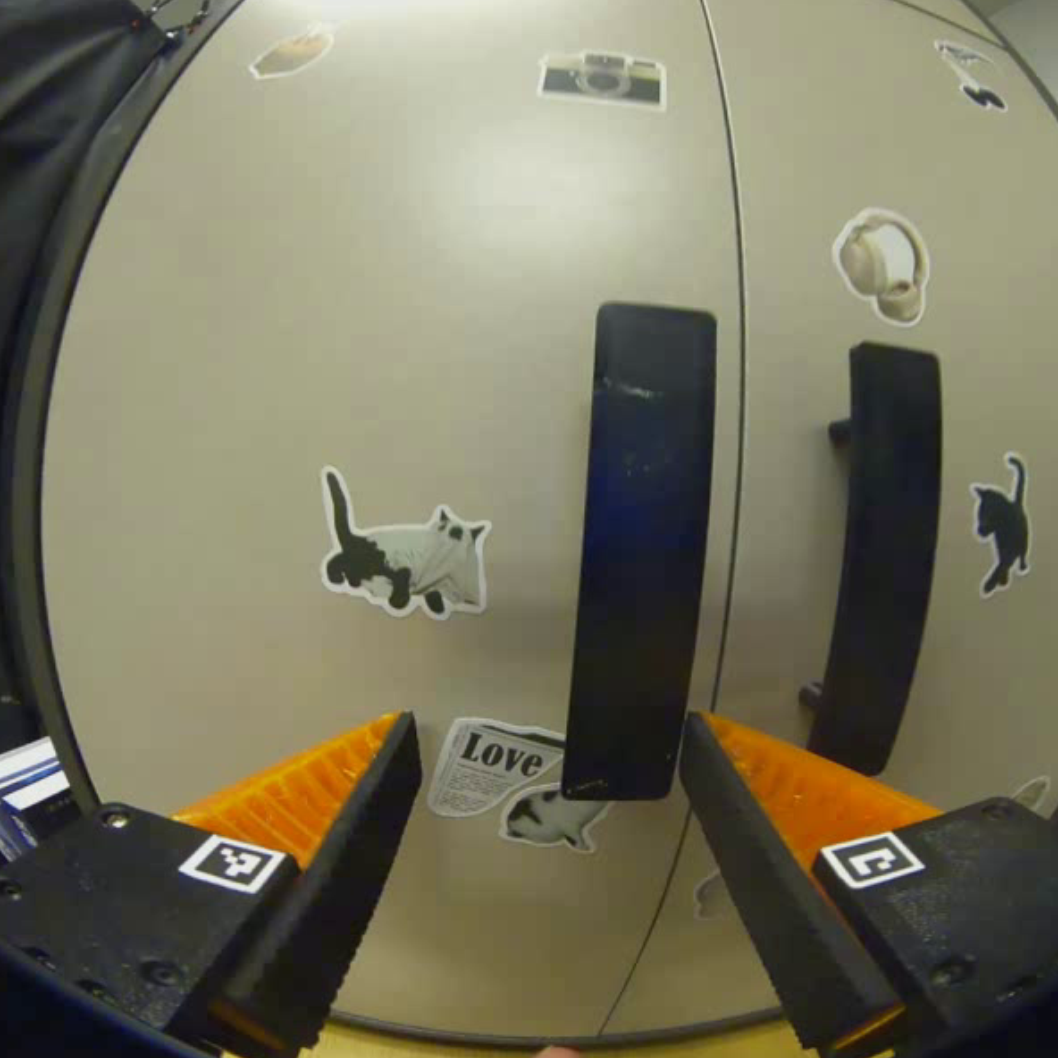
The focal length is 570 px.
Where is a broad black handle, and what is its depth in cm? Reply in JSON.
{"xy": [658, 340], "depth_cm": 12.3}
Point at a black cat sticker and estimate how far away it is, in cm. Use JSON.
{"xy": [411, 567], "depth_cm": 16.7}
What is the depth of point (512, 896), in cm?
16.1
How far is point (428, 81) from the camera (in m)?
0.18
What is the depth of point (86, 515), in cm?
16.4
